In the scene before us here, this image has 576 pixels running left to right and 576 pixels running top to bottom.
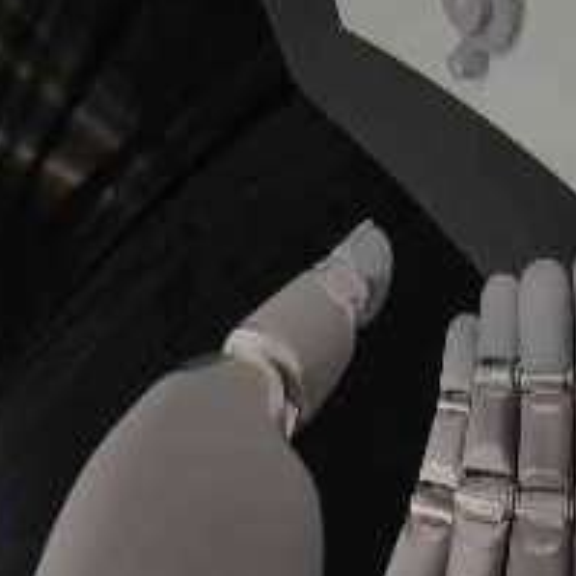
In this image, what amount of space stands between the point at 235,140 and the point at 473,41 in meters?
1.236

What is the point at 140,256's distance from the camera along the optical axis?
4.194 feet

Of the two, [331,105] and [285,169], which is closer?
[331,105]

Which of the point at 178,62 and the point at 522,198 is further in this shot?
the point at 178,62

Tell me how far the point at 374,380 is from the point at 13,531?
3.948 feet

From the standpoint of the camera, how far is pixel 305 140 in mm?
1216

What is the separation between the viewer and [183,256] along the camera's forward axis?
117.5 cm

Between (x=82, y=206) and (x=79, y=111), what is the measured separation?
0.902 feet

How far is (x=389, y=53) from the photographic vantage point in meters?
0.342

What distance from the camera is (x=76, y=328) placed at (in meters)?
1.274

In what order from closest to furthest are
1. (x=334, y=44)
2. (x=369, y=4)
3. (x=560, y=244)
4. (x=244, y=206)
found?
(x=560, y=244) → (x=369, y=4) → (x=334, y=44) → (x=244, y=206)

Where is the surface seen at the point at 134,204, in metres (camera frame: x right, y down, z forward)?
(-0.561, -0.261, 1.432)

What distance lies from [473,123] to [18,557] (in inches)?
54.94

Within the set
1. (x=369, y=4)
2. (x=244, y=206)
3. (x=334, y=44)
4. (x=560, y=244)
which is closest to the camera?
(x=560, y=244)

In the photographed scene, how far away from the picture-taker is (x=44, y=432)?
3.699 ft

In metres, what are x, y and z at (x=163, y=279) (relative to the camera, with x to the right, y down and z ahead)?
(-0.367, -0.029, 1.167)

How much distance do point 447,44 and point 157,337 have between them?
96.0cm

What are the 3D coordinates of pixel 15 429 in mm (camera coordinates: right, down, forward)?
(-995, 342, 1227)

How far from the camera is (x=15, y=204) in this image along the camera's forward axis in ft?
4.263

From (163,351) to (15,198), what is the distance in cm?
82.3

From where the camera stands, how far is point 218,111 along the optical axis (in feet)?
4.474

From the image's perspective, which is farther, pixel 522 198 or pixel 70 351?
pixel 70 351

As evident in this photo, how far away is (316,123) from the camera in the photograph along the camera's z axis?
1.232 m
